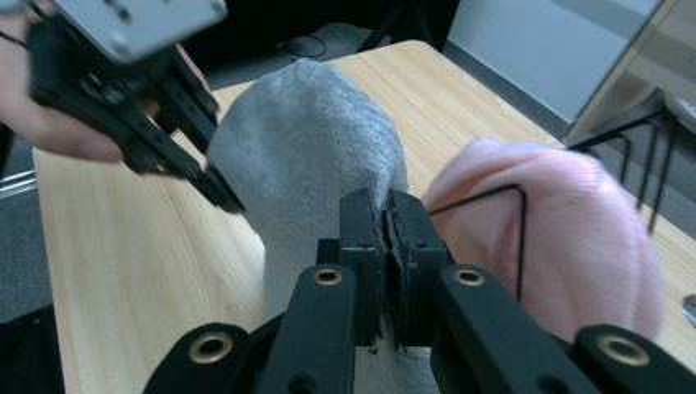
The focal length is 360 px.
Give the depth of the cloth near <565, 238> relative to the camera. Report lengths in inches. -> The camera is 7.0 inches from the cloth near <565, 238>.
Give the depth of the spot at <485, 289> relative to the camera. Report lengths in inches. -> The camera is 2.6 inches from the spot at <485, 289>.
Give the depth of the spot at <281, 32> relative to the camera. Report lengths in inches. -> The camera is 61.1 inches from the spot at <281, 32>.
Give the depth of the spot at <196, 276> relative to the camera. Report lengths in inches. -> The camera is 12.9 inches from the spot at <196, 276>.
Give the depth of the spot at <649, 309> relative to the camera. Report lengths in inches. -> The camera is 6.9 inches from the spot at <649, 309>.
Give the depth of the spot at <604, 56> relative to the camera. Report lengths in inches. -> The camera is 46.8 inches from the spot at <604, 56>.
